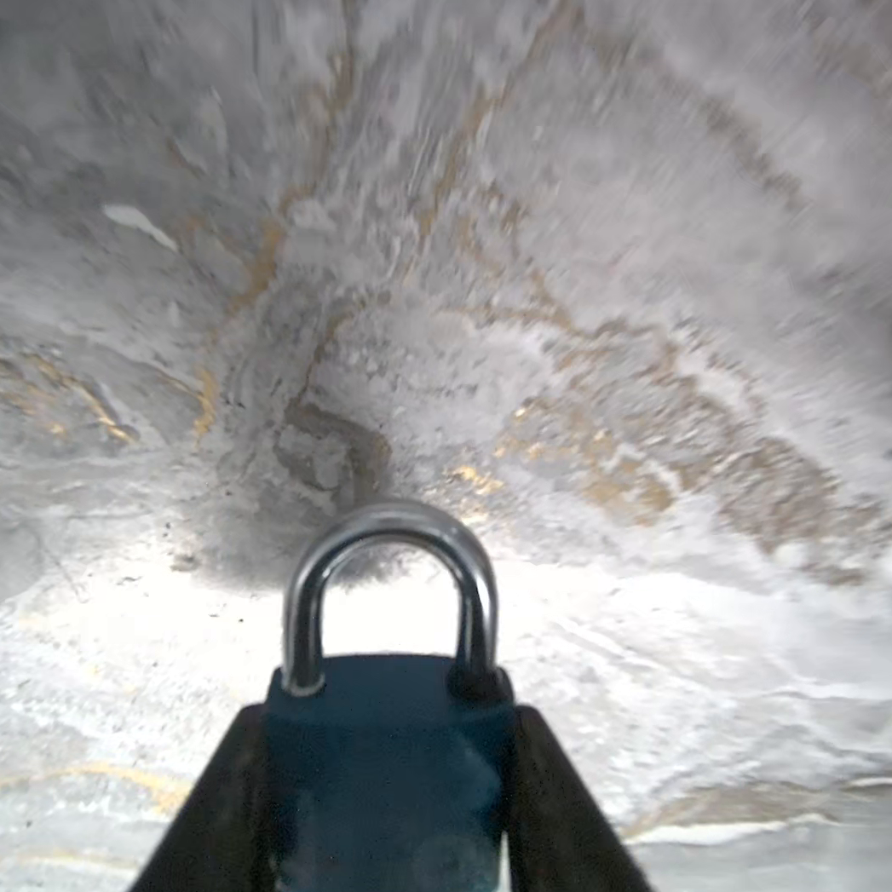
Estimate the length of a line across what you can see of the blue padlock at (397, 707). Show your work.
Actual size ≈ 3.7 cm
Edges: (266, 707), (514, 707)
Apparent size = 514 - 266 = 248 px
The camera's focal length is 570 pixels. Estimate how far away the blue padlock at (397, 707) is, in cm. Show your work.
Depth = focal length · actual size / apparent size = 570 · 3.7 / 248 = 8.5 cm
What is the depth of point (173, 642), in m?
0.134
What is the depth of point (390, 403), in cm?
13.1
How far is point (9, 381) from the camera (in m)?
0.117
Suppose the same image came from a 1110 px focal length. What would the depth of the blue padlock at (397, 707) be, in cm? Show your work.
Depth = focal length · actual size / apparent size = 1110 · 3.7 / 248 = 16.6 cm
